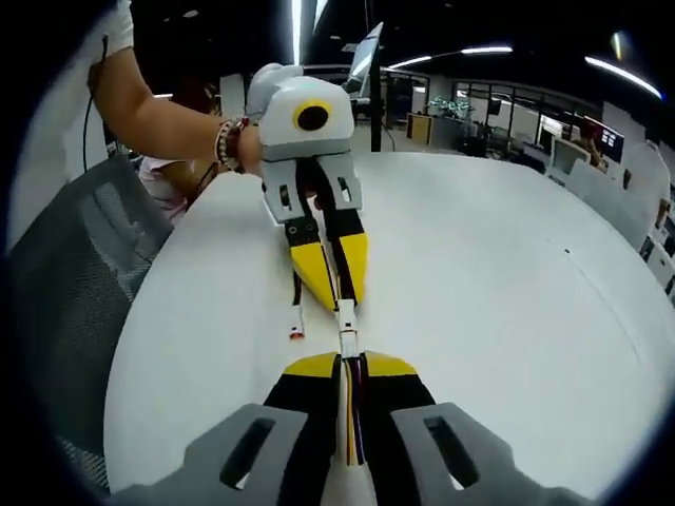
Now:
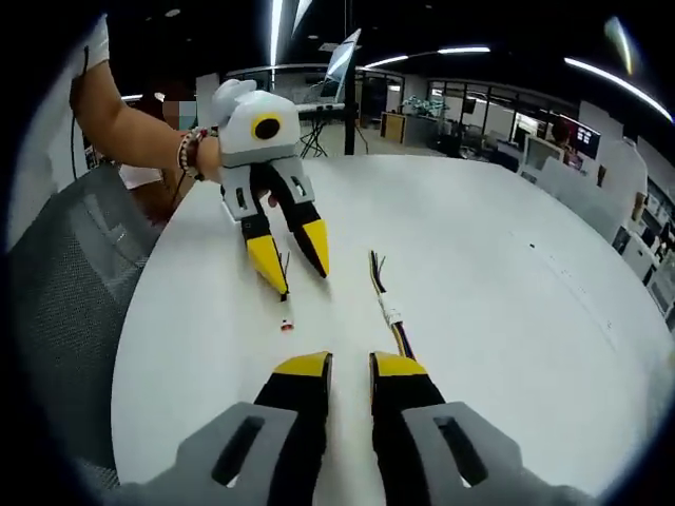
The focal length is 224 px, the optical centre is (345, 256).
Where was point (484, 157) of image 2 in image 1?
[511, 160]
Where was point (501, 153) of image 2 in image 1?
[527, 156]
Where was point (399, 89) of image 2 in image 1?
[424, 90]
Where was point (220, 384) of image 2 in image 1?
[227, 388]
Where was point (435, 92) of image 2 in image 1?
[460, 93]
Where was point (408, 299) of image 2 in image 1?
[440, 305]
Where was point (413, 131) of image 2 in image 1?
[440, 132]
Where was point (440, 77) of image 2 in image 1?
[464, 78]
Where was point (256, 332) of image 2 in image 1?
[271, 334]
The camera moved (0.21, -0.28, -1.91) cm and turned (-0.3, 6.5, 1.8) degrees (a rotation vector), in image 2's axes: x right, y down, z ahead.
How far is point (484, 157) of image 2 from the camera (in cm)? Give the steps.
Same point in image 1: (511, 160)
Lens distortion: too large to triangulate
Estimated depth ≈ 353.6 cm
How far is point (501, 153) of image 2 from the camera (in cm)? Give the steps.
Same point in image 1: (527, 156)
Lens distortion: too large to triangulate
Estimated depth ≈ 298.7 cm
